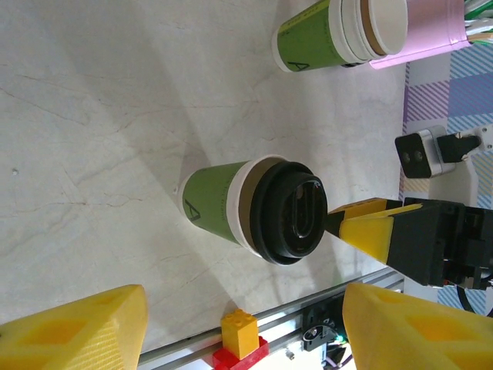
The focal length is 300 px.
Input: need to line up on the green cup located at column 310, row 42, how much each way
Use cm. Answer in a sentence.
Output: For the TCP to aim directly at the green cup located at column 310, row 42, the required in-plane correction is 8.0 centimetres to the right and 6.9 centimetres up.
Input: Need the left-right offset of the black lid located at column 288, row 212 wrt the fingertips. Use cm. Answer in a sentence.
Output: The left/right gap between the gripper fingers and the black lid located at column 288, row 212 measures 3.5 centimetres to the right.
Input: how far till the fingertips are even with the black lid located at column 288, row 212
Use cm. Answer in a sentence.
Output: The gripper's remaining advance to be level with the black lid located at column 288, row 212 is 13.0 centimetres.
Input: would 57 centimetres of forward travel leave the gripper short of the green cup located at column 310, row 42
Write 1 for yes and 0 for no.
Output: 0
